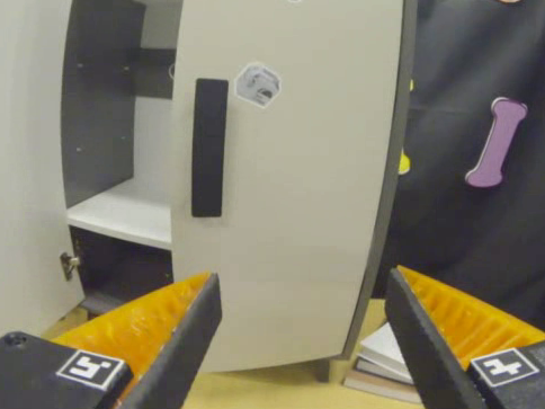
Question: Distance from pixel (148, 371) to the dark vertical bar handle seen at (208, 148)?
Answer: 29.1 centimeters

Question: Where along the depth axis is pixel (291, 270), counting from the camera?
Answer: 45.7 centimeters

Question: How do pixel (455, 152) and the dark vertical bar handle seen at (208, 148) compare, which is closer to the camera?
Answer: the dark vertical bar handle seen at (208, 148)

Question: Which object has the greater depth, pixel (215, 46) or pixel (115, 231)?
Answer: pixel (115, 231)

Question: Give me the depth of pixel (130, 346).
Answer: 9.8 centimeters

